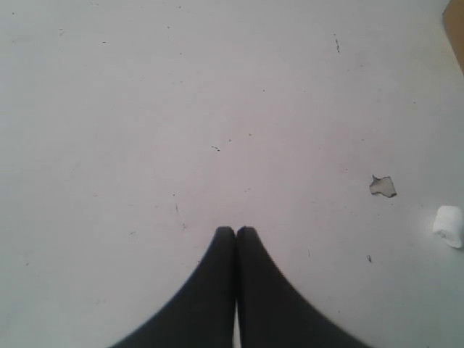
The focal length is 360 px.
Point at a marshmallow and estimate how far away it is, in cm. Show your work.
Location: (449, 225)
Edges: (448, 206), (448, 244)
Size in pixels = 244 - 206 = 38 px
True size ≈ 2.8 cm
Distance from the camera = focal length * true size / size in pixels = 360 * 2.8 / 38 = 26.5 cm
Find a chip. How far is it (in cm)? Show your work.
Location: (383, 185)
Edges: (369, 186), (394, 187)
Size in pixels = sqrt((394 - 369)^2 + (187 - 186)^2) = 25 px
True size ≈ 2.1 cm
Distance from the camera = focal length * true size / size in pixels = 360 * 2.1 / 25 = 30.2 cm
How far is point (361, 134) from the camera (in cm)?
33.4
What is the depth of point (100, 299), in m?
0.224
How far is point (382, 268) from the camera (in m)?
0.248
